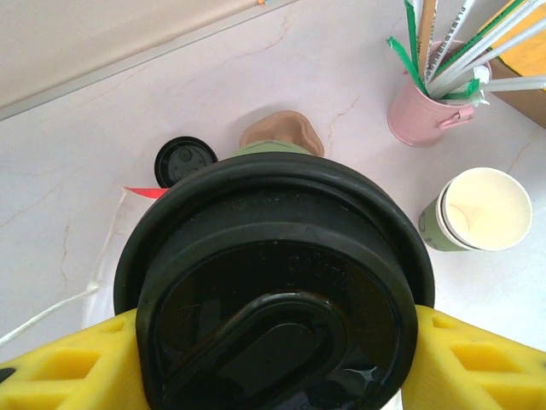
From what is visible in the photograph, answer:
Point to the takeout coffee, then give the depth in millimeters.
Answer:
[273, 291], 76 millimeters

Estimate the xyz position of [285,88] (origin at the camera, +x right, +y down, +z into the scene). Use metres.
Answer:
(0.019, -0.186, 0.537)

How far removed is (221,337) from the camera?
77 mm

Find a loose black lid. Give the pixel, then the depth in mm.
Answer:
[183, 161], 491 mm

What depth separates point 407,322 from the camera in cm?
7.9

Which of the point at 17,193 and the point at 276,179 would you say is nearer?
the point at 276,179

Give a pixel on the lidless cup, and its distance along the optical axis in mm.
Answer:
[478,209], 412 mm

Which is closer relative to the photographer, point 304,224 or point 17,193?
point 304,224

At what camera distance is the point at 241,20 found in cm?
57.8

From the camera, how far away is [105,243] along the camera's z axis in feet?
1.616

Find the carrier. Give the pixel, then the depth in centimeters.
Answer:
(286, 131), 48.7 centimeters

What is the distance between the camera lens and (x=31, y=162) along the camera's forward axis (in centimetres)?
53.5

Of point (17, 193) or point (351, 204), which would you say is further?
point (17, 193)

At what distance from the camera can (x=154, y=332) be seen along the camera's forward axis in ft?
0.255

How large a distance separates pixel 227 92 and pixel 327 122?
16.8cm

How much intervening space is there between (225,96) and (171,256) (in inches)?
19.94

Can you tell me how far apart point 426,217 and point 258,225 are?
0.398m

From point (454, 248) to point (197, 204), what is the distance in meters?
0.382

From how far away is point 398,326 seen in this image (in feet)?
0.264

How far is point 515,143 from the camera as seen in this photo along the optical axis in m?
0.490

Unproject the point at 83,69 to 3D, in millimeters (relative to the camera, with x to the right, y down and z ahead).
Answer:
(-325, -230, 568)

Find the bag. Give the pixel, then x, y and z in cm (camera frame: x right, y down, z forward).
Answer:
(143, 192), at (-19.1, -1.8, 49.3)

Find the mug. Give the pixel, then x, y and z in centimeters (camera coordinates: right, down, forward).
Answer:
(422, 112), at (18.8, -11.6, 42.0)
